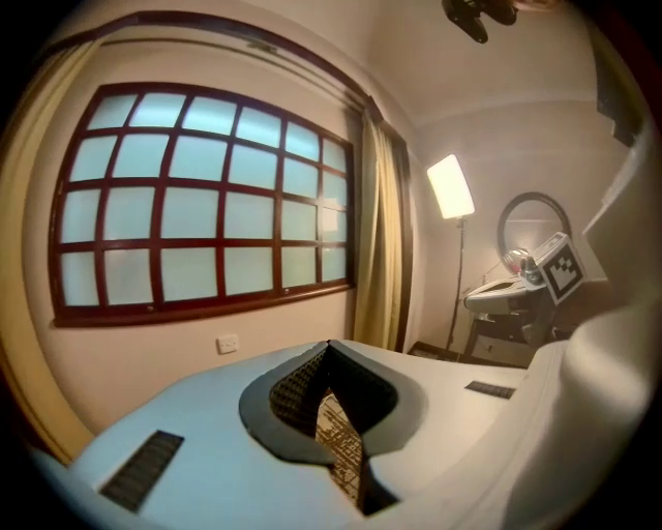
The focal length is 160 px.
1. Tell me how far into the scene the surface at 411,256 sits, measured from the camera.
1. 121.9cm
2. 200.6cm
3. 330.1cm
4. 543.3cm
1
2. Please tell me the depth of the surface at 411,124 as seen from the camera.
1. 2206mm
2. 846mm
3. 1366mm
3
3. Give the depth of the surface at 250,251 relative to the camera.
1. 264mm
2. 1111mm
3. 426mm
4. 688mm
4
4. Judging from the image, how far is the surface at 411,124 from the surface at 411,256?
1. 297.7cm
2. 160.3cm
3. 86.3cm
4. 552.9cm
2
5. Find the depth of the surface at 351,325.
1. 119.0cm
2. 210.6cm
1
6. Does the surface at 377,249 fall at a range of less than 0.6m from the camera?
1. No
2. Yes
1
